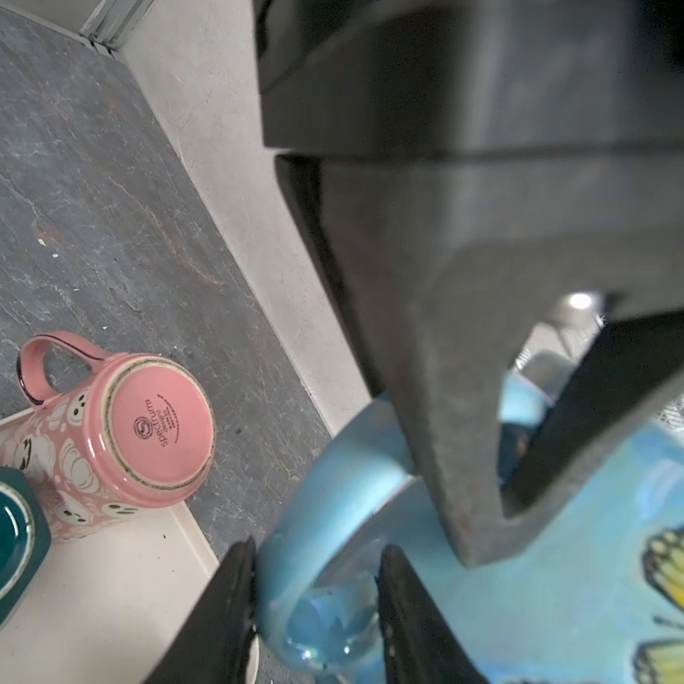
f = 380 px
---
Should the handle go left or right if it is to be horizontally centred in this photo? Right.
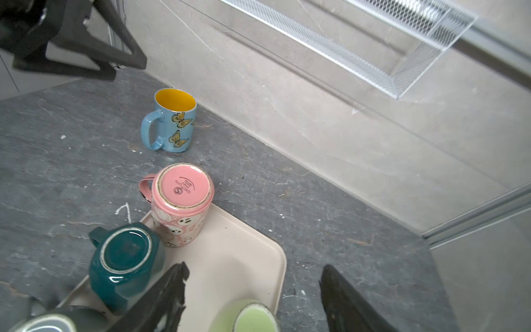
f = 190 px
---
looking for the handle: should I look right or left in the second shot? Left.
